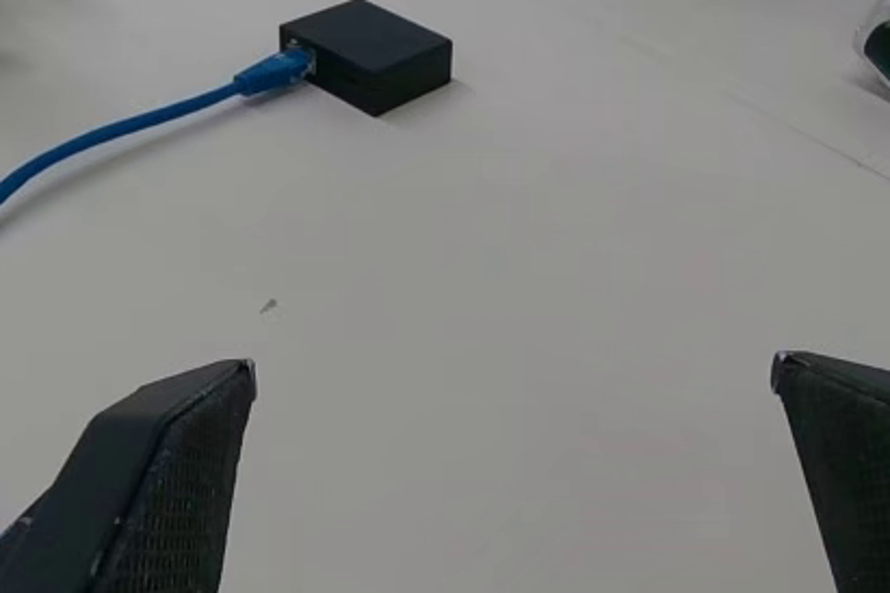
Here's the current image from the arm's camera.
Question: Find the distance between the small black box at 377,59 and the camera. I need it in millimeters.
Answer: about 316mm

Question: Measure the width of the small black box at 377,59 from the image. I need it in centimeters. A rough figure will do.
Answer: about 6cm

